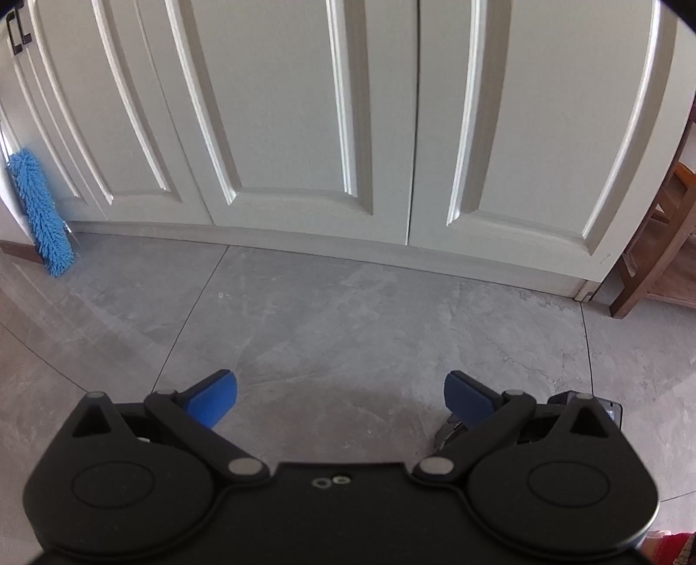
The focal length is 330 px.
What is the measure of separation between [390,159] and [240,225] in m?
0.315

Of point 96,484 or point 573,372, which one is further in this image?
point 573,372

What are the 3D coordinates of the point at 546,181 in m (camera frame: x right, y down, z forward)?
(0.284, -0.164, 0.362)

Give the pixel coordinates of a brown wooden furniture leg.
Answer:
(653, 261)

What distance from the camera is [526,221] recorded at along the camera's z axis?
1.380 feet

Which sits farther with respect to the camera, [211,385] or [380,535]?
[211,385]

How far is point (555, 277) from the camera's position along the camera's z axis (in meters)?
0.521

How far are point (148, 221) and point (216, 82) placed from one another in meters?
0.472

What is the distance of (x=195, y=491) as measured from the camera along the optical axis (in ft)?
0.165

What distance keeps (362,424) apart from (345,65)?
0.503m

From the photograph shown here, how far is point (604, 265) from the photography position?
1.406ft

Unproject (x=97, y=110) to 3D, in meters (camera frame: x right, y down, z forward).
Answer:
(-0.460, -0.358, 0.398)

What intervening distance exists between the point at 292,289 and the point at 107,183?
50.4 centimetres

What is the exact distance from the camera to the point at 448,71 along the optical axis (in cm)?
29.1

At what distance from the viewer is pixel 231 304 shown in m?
0.627

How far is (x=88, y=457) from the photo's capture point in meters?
0.050

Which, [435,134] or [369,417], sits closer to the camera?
[435,134]

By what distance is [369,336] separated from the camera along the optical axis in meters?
0.565
